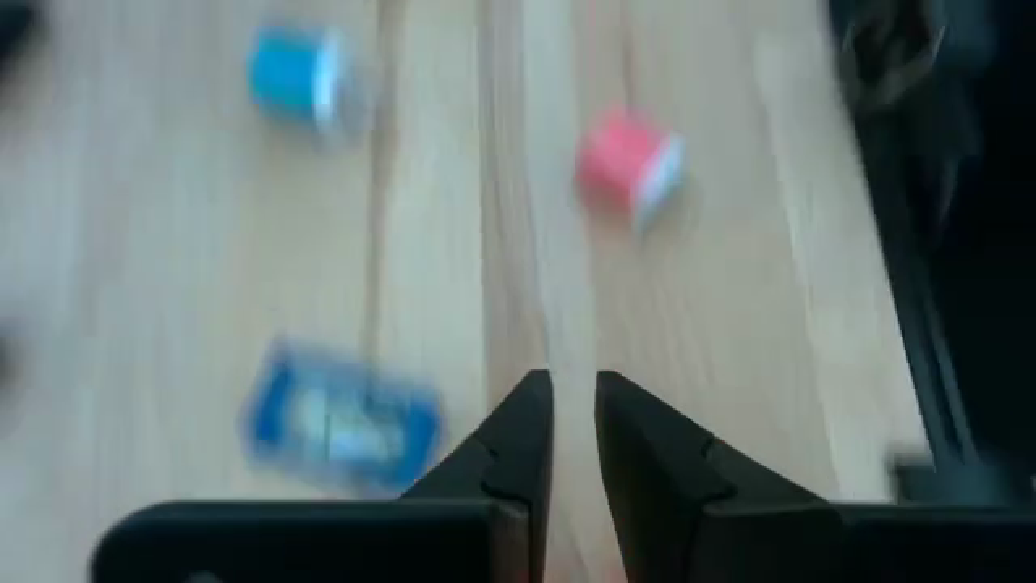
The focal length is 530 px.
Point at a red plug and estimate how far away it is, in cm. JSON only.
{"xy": [627, 159], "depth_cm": 20.5}
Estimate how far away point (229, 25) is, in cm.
23.9
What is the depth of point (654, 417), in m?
0.083
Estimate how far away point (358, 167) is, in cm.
22.5
